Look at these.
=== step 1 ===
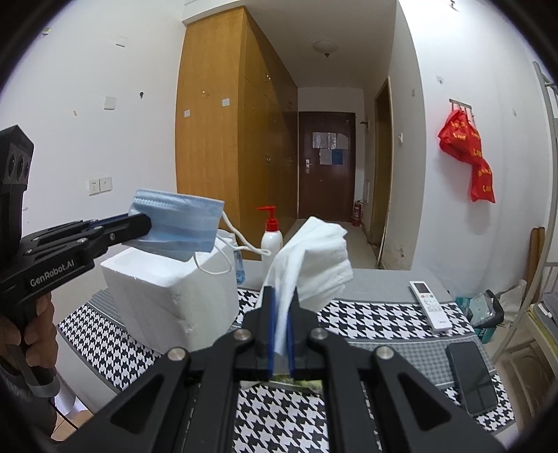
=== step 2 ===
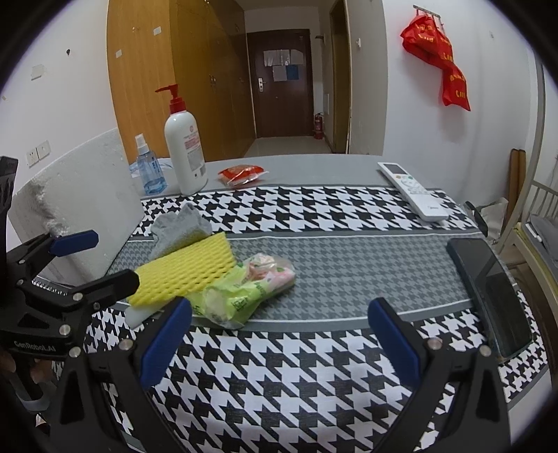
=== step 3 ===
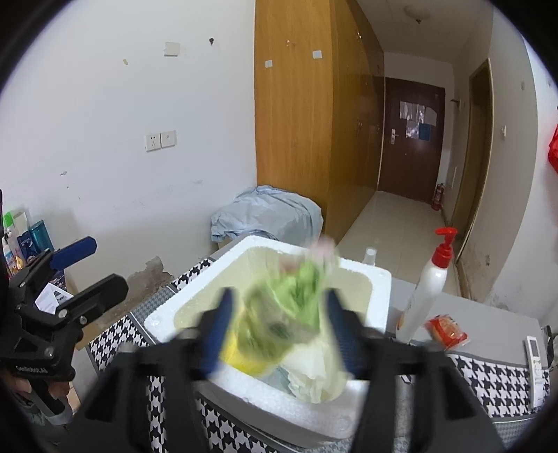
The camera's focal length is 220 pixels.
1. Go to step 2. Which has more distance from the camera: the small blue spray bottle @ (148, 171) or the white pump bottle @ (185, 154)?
the small blue spray bottle
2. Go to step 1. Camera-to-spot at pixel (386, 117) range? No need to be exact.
2.1 m
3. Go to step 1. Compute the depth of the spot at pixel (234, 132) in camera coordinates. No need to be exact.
1.4 m
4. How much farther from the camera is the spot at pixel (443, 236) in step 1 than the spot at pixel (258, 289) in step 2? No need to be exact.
1.0 m
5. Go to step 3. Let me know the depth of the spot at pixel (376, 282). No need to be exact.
0.2 m
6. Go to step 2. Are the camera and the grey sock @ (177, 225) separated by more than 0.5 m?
no
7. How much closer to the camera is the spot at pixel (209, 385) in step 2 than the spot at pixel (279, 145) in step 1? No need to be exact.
2.3 m
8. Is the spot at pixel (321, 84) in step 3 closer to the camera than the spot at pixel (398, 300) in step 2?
no
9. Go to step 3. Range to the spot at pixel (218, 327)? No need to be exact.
0.1 m
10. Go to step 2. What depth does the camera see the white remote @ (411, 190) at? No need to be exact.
0.3 m
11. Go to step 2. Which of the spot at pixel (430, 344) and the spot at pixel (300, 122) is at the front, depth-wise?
the spot at pixel (430, 344)
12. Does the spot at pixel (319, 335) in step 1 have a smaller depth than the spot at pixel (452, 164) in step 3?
yes
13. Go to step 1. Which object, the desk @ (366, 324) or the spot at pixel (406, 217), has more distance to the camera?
the spot at pixel (406, 217)
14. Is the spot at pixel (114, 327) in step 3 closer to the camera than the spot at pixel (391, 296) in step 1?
yes
